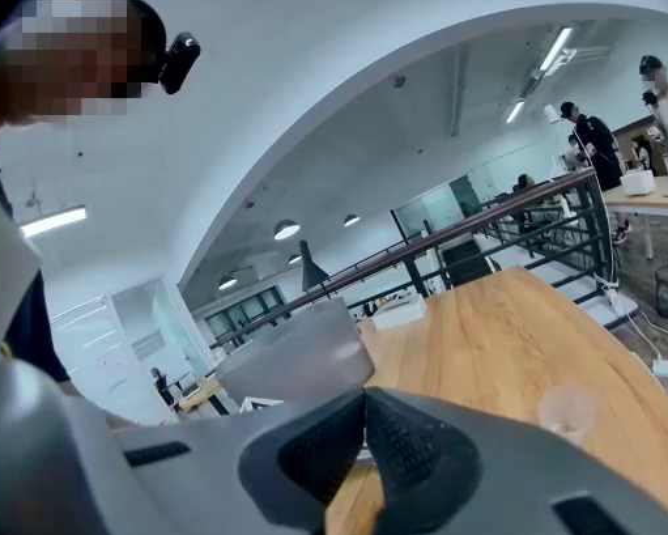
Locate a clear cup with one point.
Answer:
[566,412]

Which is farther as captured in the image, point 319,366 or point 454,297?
point 454,297

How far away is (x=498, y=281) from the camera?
0.575 m

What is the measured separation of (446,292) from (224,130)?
7.596ft

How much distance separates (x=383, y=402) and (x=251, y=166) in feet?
6.207

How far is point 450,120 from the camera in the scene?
370.7 centimetres

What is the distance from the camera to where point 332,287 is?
146.6cm

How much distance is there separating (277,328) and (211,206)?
1.985 meters

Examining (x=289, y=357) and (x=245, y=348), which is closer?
(x=289, y=357)

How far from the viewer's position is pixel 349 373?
1.477 ft

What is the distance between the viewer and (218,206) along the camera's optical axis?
191.0cm

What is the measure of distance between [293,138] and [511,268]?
165.4 centimetres

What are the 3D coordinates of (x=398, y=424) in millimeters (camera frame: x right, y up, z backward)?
(26, -68, -66)

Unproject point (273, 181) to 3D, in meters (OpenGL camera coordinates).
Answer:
(-1.260, 1.779, -3.954)

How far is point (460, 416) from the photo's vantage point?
53mm

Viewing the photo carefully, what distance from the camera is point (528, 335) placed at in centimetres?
28.1

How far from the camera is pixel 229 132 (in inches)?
64.35

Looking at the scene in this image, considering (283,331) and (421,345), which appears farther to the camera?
(283,331)
